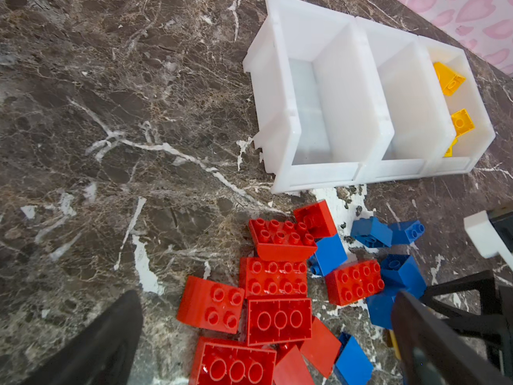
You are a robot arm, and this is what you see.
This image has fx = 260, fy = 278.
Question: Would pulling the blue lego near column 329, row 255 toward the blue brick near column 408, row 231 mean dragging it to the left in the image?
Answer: no

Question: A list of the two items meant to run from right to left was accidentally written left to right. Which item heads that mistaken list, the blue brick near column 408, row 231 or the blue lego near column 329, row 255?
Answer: the blue lego

